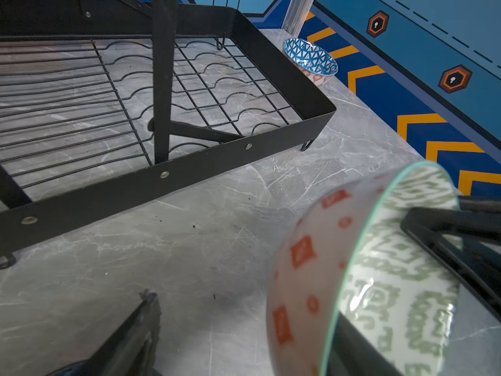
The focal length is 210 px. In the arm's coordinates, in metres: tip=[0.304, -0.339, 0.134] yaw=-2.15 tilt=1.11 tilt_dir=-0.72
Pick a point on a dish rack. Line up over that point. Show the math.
Dish rack: pixel (69, 141)
Spot straight below the gripper: (199, 326)
Error right in the image ~ -0.164 m
Error up in the image ~ 0.167 m
Image right, in the arm's axes = (cos(yaw), sin(yaw)) = (cos(-2.15), sin(-2.15)) = (-0.547, -0.837)
Image up, in the arm's axes = (-sin(yaw), cos(yaw)) = (0.837, -0.547)
Move = error right * image right + error up * image up = -0.164 * (-0.547, -0.837) + 0.167 * (0.837, -0.547) = (0.229, 0.046) m
New position = tip + move = (0.304, -0.339) + (0.229, 0.046) = (0.533, -0.293) m
Length of the move = sqrt(0.229**2 + 0.046**2) = 0.234 m
Already lined up (within 0.02 m)? 0.234 >= 0.02, so no
